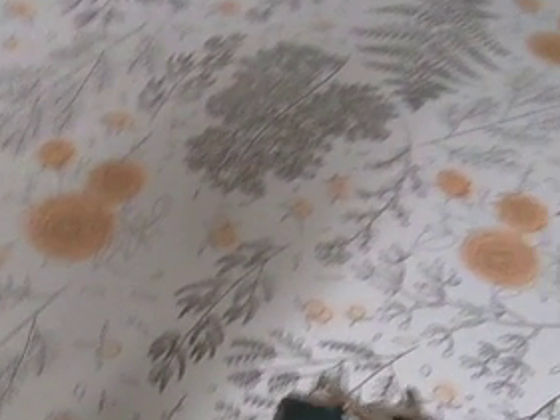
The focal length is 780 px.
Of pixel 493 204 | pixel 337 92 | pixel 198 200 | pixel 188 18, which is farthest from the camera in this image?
pixel 188 18

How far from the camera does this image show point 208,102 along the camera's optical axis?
47.5 centimetres

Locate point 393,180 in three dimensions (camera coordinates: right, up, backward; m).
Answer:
(0.061, 0.015, -0.450)

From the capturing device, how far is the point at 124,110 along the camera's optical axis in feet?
1.498

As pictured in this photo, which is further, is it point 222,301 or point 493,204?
point 493,204

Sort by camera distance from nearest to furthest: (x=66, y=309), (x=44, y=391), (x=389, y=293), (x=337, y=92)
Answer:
(x=44, y=391) → (x=66, y=309) → (x=389, y=293) → (x=337, y=92)

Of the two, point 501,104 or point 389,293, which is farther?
point 501,104

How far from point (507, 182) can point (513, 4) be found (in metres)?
0.201

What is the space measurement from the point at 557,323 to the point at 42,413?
247 mm

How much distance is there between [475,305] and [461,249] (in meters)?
0.037

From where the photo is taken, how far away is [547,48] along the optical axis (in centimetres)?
57.5

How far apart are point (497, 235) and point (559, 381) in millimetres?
91

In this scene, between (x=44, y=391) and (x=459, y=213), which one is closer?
(x=44, y=391)

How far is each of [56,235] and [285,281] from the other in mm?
116

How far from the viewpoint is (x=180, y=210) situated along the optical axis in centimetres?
40.5

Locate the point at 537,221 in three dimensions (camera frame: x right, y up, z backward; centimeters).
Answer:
(13.6, -0.8, -44.4)

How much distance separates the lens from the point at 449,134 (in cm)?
48.8

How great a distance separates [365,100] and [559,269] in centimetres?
15.5

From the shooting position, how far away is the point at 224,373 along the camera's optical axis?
1.108 feet

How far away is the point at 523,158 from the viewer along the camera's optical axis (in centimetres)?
48.3

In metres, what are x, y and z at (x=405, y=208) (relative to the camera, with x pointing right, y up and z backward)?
(0.066, 0.000, -0.435)

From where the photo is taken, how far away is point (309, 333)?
0.362 m

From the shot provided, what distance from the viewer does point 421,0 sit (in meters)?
0.597
